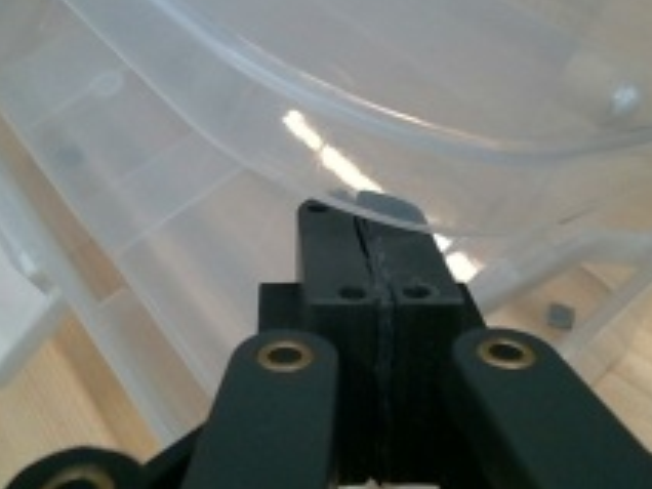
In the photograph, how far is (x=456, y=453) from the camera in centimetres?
7.5

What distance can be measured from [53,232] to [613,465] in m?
0.209

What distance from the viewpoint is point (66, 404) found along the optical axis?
0.294 metres

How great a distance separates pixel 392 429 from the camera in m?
0.082

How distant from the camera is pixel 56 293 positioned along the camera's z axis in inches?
8.62

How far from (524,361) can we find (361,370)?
0.020 m

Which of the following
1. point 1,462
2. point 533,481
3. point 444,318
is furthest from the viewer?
point 1,462

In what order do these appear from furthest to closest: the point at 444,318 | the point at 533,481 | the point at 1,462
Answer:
the point at 1,462 > the point at 444,318 > the point at 533,481

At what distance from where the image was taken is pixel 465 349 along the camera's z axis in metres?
0.071

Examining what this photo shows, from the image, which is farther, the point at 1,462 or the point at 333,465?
the point at 1,462

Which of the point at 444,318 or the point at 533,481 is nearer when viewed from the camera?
the point at 533,481

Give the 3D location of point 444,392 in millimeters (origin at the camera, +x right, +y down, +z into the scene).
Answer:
(12, 15, 72)

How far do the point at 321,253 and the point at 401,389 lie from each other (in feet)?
0.071

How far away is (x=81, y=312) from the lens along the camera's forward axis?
0.676ft

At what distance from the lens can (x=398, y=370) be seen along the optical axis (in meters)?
0.081

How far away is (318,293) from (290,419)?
0.076 feet

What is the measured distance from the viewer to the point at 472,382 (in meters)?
0.066

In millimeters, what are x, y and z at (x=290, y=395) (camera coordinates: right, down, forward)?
(-3, 14, 64)

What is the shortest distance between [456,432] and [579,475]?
0.021 m

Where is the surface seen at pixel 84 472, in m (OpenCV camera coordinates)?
(-0.020, 0.019, 0.056)

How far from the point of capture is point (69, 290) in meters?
0.212

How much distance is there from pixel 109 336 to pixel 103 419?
0.106 metres
